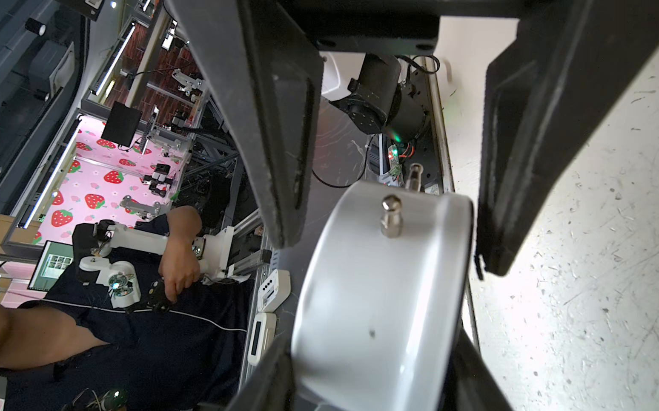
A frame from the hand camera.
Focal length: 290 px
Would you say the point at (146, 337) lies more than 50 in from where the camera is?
No

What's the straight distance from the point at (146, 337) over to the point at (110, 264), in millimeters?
201 mm

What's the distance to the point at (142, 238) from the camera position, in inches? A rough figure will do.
34 in

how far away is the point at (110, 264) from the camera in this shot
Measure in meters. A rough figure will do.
0.78 m

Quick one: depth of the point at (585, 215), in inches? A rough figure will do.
9 in

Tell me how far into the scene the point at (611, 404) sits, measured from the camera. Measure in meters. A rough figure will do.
0.19 m

